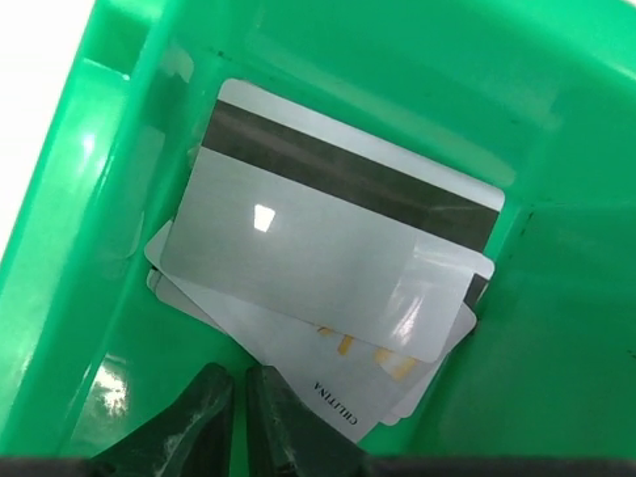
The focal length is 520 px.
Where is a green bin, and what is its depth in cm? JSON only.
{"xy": [542, 97], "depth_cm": 9.5}
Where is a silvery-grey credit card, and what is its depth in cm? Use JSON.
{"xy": [311, 220], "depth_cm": 14.1}
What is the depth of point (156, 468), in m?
0.072
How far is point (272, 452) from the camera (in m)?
0.082
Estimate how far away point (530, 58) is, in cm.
8.5
